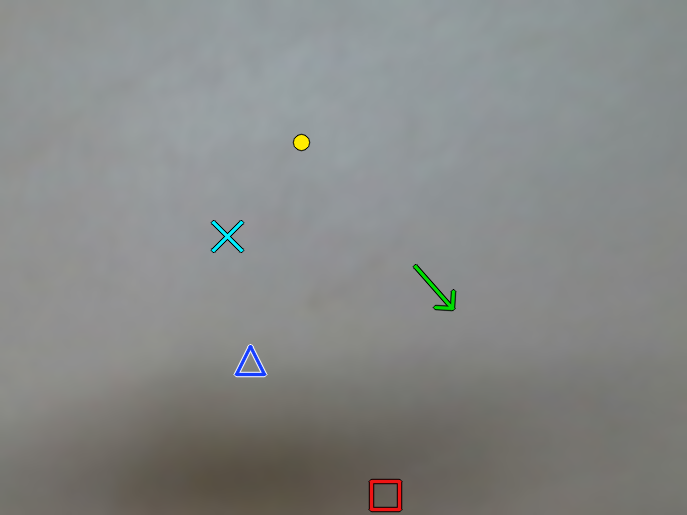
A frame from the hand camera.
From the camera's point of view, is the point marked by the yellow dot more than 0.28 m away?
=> no
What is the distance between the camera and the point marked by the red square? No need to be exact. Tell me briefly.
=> 0.19 m from the camera.
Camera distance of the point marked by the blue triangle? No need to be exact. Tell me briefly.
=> 0.19 m.
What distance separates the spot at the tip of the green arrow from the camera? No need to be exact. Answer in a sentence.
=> I'd say 0.19 m.
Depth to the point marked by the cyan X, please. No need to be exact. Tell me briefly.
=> Around 0.19 m.
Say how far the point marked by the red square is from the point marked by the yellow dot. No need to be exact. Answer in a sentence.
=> It's about 0.08 m.
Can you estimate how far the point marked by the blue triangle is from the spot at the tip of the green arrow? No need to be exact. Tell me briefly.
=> ~0.04 m
